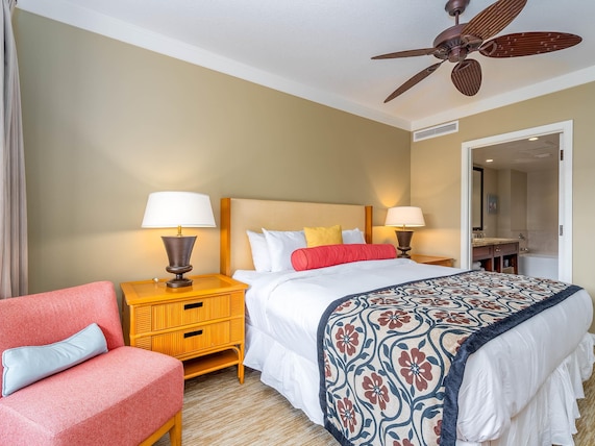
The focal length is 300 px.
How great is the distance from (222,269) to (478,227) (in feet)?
17.7

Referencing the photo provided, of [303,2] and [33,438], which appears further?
[303,2]

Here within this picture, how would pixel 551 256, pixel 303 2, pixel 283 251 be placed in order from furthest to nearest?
pixel 551 256
pixel 283 251
pixel 303 2

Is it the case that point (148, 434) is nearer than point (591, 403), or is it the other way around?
point (148, 434)

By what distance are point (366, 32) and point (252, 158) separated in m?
1.46

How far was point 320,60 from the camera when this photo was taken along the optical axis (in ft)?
9.19

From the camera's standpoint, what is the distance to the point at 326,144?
351cm

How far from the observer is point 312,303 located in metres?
1.73

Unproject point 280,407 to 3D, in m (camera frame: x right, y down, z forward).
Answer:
(-0.11, 1.20, 1.92)

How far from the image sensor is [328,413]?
1.52m

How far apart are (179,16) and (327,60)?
4.26ft

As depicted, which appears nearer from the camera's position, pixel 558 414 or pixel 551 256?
pixel 558 414

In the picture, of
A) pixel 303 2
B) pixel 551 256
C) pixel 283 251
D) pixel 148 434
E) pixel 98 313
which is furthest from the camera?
pixel 551 256

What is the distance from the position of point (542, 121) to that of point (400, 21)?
2.15 m

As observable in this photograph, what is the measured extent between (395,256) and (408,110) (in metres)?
2.13

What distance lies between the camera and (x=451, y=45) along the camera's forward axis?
1849mm

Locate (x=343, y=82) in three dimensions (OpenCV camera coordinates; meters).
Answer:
(0.50, -1.53, 3.23)

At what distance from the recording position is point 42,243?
204 centimetres

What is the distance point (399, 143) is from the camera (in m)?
4.30

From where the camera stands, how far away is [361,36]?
241 centimetres

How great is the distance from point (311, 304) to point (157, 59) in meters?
2.33

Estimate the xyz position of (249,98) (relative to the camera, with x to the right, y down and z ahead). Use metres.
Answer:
(-0.47, -1.23, 2.94)

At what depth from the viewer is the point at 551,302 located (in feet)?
5.31
